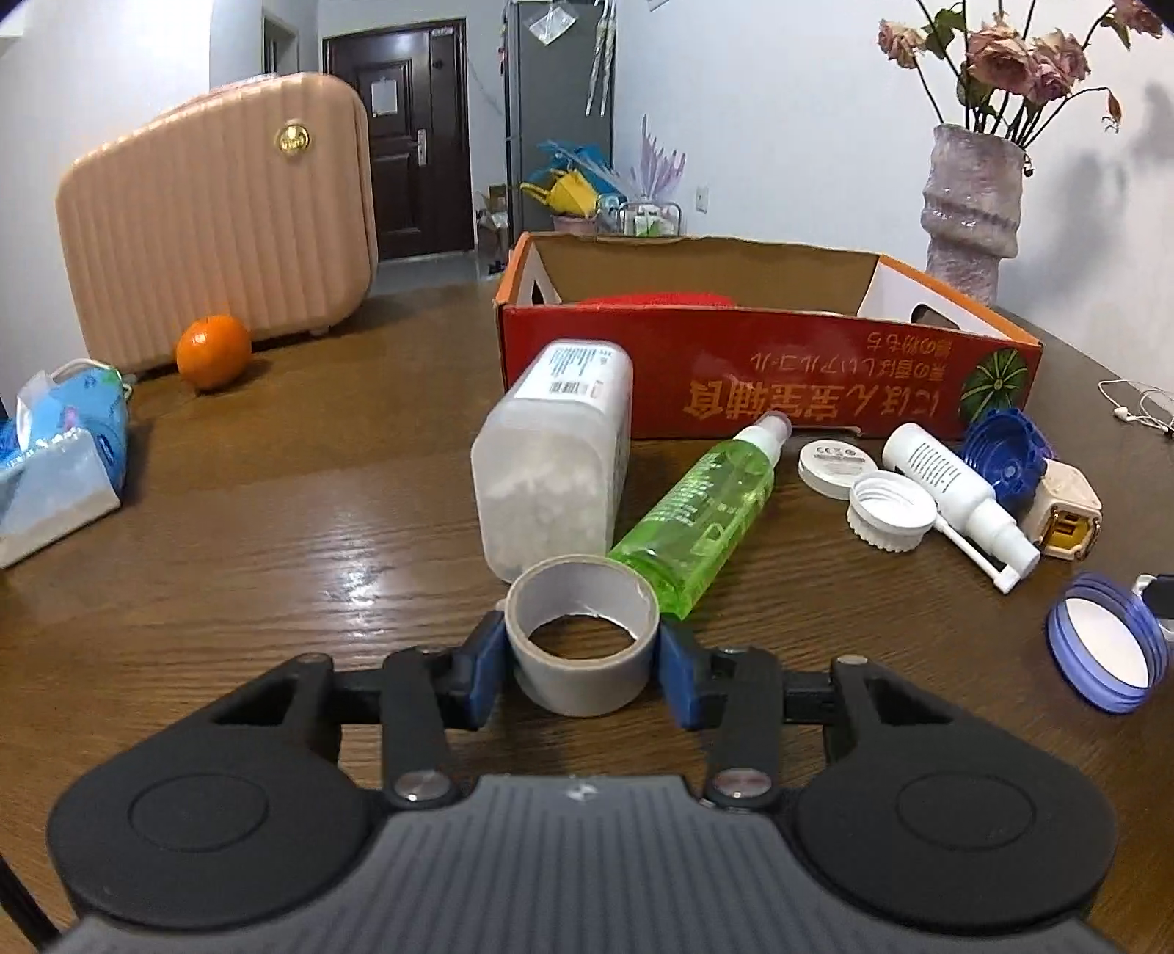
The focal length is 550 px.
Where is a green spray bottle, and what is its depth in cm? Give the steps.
Pixel: (704, 505)
Opposite edges: (683, 475), (744, 535)
Span in pixels = √((744 - 683)² + (535 - 475)²) = 86 px
Real span ≈ 3.1 cm
Distance from the camera = focal length · real span / span in pixels = 550 · 3.1 / 86 = 19.8 cm
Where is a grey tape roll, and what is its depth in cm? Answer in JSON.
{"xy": [582, 635], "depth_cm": 16.7}
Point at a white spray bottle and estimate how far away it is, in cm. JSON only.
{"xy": [954, 483], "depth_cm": 20.5}
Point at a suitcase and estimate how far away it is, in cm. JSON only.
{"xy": [213, 219], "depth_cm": 33.2}
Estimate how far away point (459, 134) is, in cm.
373.3
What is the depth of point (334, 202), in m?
0.364
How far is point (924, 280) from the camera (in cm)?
36.0
